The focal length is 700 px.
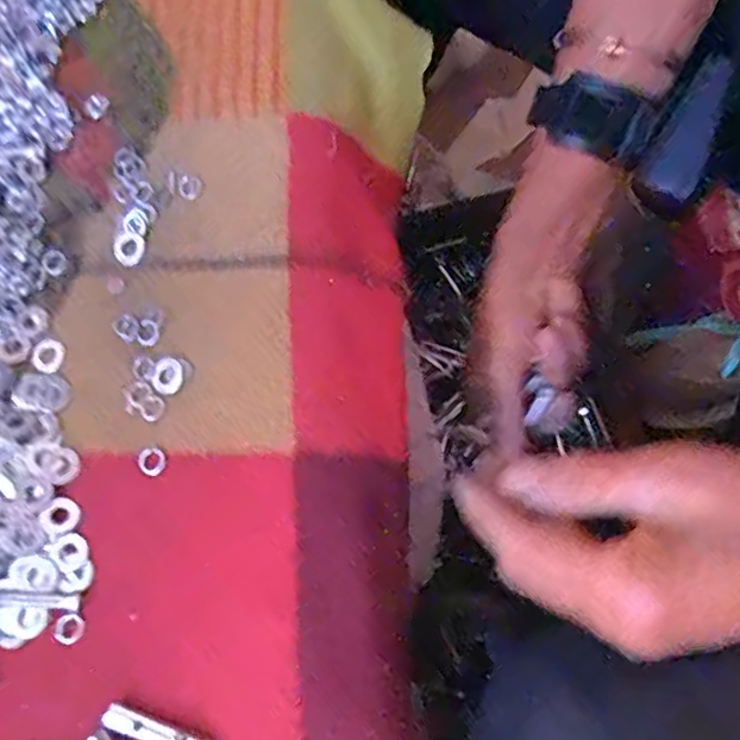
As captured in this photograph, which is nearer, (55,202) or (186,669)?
(186,669)

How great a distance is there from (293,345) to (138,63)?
0.618ft

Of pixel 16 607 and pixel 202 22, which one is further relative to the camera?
pixel 202 22

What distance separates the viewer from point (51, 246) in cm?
35.4

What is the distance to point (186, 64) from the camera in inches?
14.77

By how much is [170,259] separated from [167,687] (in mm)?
191

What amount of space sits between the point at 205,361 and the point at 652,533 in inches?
8.00

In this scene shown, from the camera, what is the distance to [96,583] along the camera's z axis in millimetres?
307

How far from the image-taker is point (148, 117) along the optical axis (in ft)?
1.206

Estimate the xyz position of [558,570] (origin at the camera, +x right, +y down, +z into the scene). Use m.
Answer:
(0.061, 0.065, 0.228)

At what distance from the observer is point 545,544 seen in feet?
0.765

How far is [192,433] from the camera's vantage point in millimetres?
317

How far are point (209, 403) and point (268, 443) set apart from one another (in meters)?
0.035

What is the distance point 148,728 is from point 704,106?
1.270 ft

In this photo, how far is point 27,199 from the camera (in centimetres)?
36.2

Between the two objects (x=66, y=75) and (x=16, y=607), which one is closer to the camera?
(x=16, y=607)

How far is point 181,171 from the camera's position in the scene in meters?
0.354

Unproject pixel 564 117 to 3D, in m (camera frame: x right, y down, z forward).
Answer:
(0.103, -0.134, 0.371)

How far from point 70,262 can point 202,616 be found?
186 mm

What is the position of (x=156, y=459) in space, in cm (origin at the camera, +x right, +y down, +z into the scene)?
(-9.6, 4.0, 31.6)

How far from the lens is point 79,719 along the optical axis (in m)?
0.289
